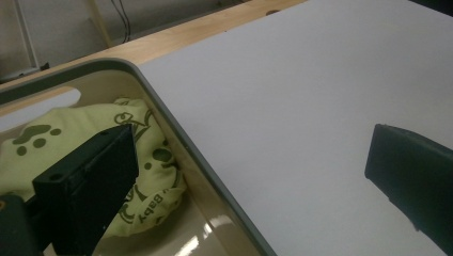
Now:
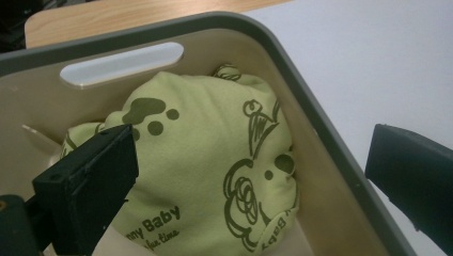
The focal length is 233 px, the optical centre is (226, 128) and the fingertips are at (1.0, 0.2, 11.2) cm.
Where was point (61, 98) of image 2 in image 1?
out of view
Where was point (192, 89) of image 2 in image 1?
[74, 113]
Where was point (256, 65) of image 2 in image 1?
[136, 91]
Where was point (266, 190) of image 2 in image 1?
[145, 177]
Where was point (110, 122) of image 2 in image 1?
[4, 146]
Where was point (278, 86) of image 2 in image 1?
[147, 100]
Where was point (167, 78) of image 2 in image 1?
[57, 110]
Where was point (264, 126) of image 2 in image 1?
[136, 129]
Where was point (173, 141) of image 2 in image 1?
[53, 149]
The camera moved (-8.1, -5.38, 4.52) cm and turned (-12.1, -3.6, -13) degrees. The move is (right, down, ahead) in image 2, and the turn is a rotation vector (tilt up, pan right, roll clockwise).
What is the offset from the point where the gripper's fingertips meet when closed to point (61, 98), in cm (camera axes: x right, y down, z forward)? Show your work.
Same point in image 1: out of view, so can't triangulate
Estimated depth: about 16.0 cm
Right of the camera: about -11.5 cm
Down from the camera: about -2.1 cm
From the fingertips = (right, down, depth) - fingertips = (-11.5, -2.1, 16.0) - (1.0, 0.2, 11.2) = (-12.5, -2.3, 4.8) cm
Between the fingers? no
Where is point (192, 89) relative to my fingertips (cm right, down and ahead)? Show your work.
Same point in image 1: (74, 113)
Lens distortion: small
Corrected for the turn = (74, 113) rotated by (12.1, 3.6, 13) degrees = (100, 31)
Parallax in x = 100 - 192 = -92 px
Pixels from centre = 100 - 226 = -126 px
Depth = (focal length * move right - pixels from centre * move ahead) / parallax = (233 * (-8.1) - (-126) * 4.52) / (-92) = (-1887.3 - (-569.52)) / (-92) = -1317.78 / (-92) = 14.3 cm
Right of the camera = (x - centre x) * depth / focal length = (192 - 226) * 14.3 / 233 = -2.1 cm
Down from the camera = (y - centre y) * depth / focal length = (89 - 128) * 14.3 / 233 = -2.4 cm
From the fingertips = (right, down, depth) - fingertips = (-2.1, -2.4, 14.3) - (1.0, 0.2, 11.2) = (-3.1, -2.6, 3.1) cm
Between the fingers? no
